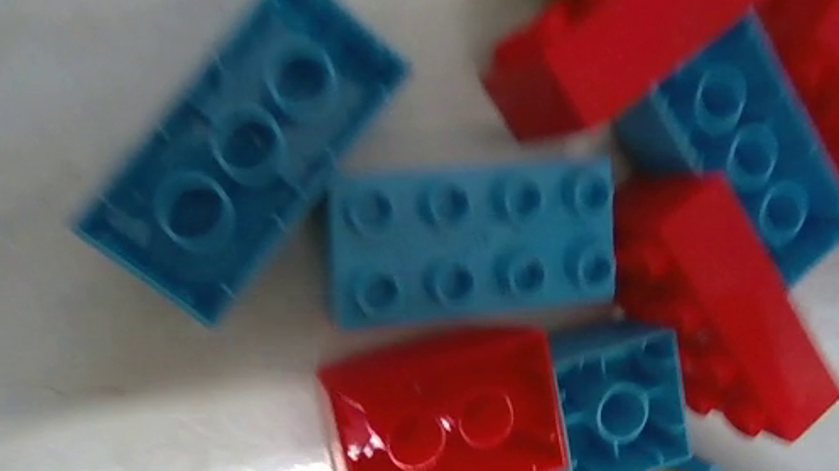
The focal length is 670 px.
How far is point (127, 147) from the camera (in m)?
0.137
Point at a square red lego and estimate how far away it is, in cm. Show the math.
Position in the image: (446, 416)
Endpoints: (334, 452), (554, 388)
Size in the image = √((554 - 334)² + (452 - 388)²) = 229 px
Physical size ≈ 4.8 cm
Depth = focal length × physical size / size in the image = 670 × 4.8 / 229 = 14.0 cm
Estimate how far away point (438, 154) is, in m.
0.155
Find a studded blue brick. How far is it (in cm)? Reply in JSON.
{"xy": [618, 368], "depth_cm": 15.2}
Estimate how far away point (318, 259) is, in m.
0.149
